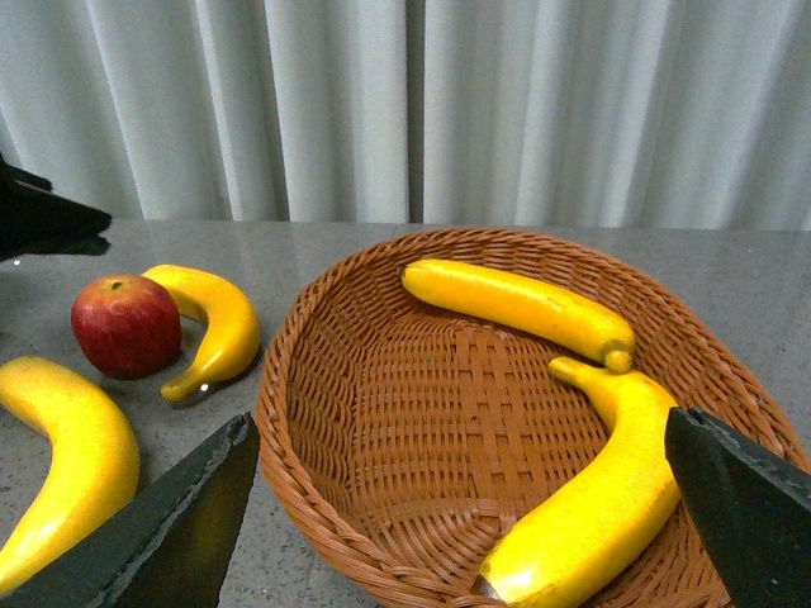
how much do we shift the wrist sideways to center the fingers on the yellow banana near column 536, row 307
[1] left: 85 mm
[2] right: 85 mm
[2]
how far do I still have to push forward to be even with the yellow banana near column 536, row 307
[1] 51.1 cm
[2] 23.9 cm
[2]
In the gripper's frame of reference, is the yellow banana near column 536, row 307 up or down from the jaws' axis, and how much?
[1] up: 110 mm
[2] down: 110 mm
[2]
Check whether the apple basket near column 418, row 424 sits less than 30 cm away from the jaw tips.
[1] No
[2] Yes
[2]
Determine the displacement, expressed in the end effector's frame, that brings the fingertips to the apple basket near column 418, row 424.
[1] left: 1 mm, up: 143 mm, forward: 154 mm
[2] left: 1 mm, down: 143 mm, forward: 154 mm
[2]
